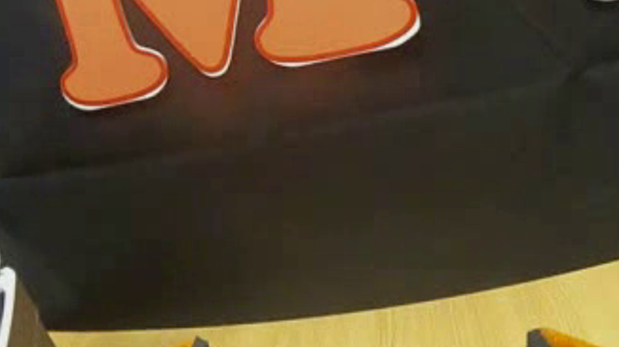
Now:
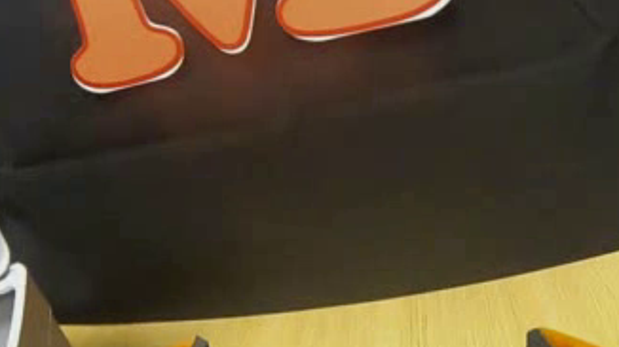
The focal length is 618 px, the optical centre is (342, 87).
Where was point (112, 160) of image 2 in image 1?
[98, 173]
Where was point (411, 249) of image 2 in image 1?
[381, 264]
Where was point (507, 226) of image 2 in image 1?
[474, 244]
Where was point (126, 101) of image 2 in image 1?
[113, 118]
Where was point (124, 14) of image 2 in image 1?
[112, 36]
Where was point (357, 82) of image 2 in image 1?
[333, 104]
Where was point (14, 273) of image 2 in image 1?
[4, 277]
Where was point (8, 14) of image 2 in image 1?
[3, 32]
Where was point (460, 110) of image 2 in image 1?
[428, 133]
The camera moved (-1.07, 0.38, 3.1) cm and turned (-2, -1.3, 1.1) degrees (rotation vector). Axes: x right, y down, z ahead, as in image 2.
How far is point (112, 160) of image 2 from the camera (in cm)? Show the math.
Same point in image 1: (98, 173)
Lens distortion: too large to triangulate
Estimated depth ≈ 55.4 cm
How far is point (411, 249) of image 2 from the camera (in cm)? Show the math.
Same point in image 1: (381, 264)
Lens distortion: too large to triangulate
Estimated depth ≈ 60.4 cm
